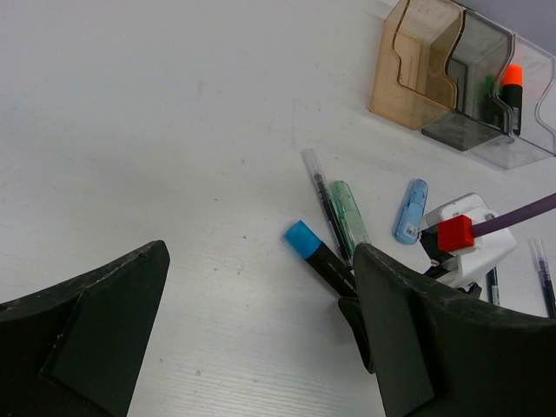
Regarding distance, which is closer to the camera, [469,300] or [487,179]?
[469,300]

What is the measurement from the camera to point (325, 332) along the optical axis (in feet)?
1.14

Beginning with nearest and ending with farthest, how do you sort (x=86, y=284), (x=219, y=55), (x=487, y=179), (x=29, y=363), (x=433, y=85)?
(x=29, y=363), (x=86, y=284), (x=219, y=55), (x=433, y=85), (x=487, y=179)

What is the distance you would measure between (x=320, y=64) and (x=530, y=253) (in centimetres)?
37.8

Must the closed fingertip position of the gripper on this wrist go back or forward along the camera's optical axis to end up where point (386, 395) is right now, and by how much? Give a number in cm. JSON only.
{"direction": "back", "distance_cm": 4.1}

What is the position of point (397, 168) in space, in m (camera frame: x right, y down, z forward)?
(0.157, -0.054, 0.423)

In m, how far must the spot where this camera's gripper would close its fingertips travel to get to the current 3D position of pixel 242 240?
0.20

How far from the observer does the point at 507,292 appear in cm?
43.0

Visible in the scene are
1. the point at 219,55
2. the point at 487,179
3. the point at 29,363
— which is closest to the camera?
the point at 29,363

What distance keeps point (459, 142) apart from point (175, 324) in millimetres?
409

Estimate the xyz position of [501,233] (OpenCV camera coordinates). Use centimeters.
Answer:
(14.3, 1.3, 21.0)

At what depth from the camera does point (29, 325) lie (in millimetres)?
66

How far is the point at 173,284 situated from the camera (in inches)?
12.41

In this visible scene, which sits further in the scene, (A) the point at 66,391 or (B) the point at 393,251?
(B) the point at 393,251

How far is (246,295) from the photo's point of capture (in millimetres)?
333

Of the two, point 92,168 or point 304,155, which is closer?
point 92,168

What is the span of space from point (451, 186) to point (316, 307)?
248 millimetres

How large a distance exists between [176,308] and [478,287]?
9.91 inches

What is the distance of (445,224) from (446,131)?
27.4cm

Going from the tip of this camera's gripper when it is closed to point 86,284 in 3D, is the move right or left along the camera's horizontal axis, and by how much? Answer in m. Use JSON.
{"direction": "left", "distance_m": 0.046}

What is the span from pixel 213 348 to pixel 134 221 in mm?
139

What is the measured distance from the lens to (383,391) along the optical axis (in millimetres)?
110

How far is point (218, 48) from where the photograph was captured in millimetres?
386

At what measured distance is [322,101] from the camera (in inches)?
16.23

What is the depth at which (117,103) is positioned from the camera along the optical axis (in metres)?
0.34

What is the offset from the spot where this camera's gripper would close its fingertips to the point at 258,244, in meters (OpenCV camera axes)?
(-0.008, 0.017, 0.199)

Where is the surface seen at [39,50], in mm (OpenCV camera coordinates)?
(-225, -156, 327)
